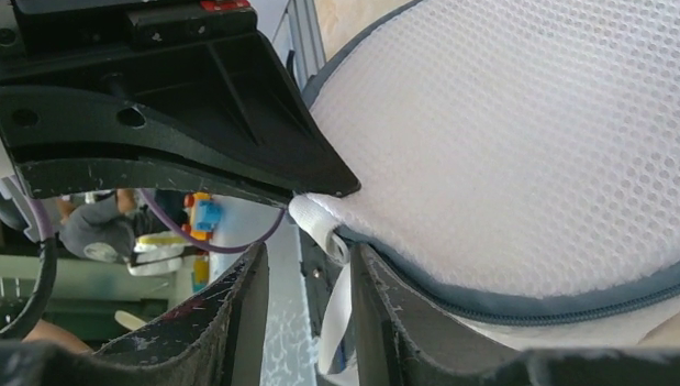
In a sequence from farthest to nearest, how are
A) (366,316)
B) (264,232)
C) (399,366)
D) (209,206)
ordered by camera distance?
1. (209,206)
2. (264,232)
3. (366,316)
4. (399,366)

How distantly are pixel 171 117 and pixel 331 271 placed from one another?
12.18 inches

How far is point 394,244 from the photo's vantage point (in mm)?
155

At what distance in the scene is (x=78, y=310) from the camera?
4398 mm

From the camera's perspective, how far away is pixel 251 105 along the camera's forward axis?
18.4 centimetres

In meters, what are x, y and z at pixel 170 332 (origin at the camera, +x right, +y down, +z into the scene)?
(-0.028, 0.023, 0.077)

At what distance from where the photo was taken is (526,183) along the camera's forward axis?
16.1 centimetres

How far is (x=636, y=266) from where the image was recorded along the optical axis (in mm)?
140

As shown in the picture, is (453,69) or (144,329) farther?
(453,69)

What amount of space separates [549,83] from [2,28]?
18.5cm

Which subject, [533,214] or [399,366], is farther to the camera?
[533,214]

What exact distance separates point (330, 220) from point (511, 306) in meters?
0.062

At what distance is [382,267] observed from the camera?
0.386 feet

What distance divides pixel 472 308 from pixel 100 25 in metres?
0.161

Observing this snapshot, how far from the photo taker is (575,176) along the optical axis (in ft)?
0.514

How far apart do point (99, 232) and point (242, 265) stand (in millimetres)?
2989

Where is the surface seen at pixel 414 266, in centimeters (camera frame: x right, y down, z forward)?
(2.3, 2.3, 15.2)

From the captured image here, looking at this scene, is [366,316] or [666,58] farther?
[666,58]

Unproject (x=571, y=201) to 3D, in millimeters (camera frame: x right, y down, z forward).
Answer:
(74, 3, 154)

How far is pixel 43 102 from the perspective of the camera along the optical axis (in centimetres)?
14.6

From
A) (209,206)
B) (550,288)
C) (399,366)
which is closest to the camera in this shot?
(399,366)

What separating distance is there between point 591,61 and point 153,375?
0.180 meters

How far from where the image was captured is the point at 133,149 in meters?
0.171
